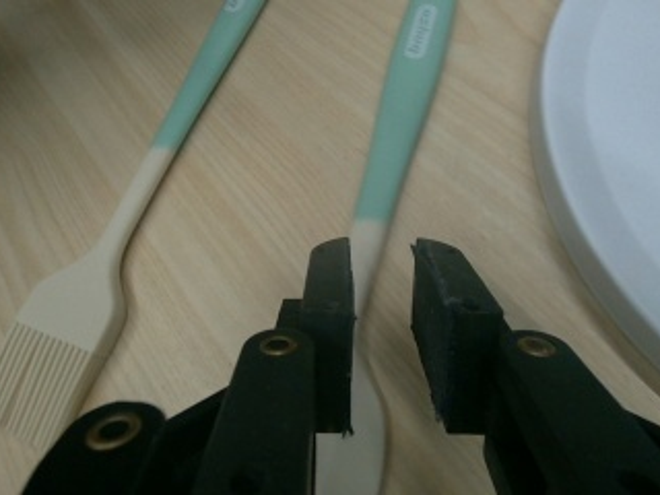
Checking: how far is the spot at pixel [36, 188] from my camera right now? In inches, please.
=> 6.5 in
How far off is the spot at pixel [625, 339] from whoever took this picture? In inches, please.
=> 4.5 in
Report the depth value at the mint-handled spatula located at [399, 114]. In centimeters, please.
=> 14.2 cm
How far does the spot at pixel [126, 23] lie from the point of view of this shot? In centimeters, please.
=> 18.8 cm
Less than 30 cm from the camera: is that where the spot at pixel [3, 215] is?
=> yep
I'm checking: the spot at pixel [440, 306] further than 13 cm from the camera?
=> nope
